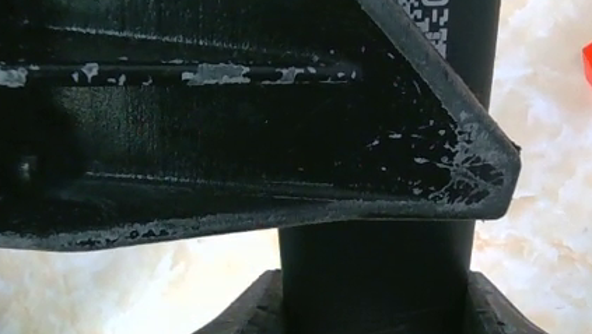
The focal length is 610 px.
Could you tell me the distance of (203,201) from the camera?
0.296 feet

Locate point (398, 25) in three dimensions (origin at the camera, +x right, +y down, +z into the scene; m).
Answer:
(0.014, -0.019, 0.083)

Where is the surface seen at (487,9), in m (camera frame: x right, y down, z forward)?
(0.030, -0.024, 0.091)

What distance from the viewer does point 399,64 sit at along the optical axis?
85 mm

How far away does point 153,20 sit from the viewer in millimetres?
80

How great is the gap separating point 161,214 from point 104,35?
0.03 meters

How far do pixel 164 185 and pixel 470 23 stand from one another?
5.2 cm

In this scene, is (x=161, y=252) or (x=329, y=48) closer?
(x=329, y=48)

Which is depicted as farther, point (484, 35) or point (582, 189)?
point (582, 189)

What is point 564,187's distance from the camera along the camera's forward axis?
30.9 cm

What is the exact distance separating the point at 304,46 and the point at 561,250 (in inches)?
10.36

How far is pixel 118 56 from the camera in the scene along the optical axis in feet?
0.26

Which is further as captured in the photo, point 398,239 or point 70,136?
point 398,239

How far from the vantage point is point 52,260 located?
472 millimetres

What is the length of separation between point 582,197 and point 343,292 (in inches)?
9.13

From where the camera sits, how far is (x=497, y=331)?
0.10 meters

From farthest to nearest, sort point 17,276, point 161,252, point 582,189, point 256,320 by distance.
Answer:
1. point 17,276
2. point 161,252
3. point 582,189
4. point 256,320

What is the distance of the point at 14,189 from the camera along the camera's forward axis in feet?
0.27

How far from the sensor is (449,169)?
93 millimetres

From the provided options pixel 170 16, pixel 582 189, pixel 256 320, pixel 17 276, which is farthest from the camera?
pixel 17 276

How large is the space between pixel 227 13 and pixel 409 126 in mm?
30

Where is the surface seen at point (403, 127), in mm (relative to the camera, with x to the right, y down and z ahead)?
(16, -6, 90)
